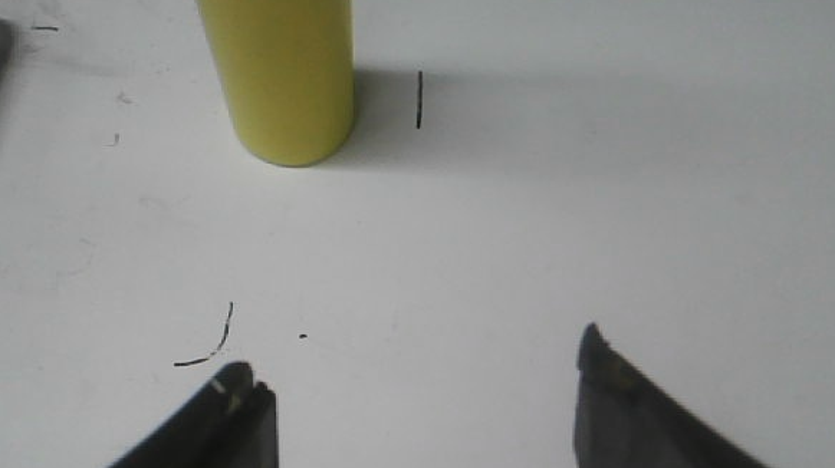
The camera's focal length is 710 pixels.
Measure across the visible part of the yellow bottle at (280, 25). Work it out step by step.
Actual size ≈ 5.7 cm
Edge pixels: (206, 27), (350, 24)
Size in pixels = √((350 − 206)² + (27 − 24)²) = 144 px
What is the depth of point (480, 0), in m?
0.421
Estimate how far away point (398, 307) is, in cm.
32.9
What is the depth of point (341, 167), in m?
0.362
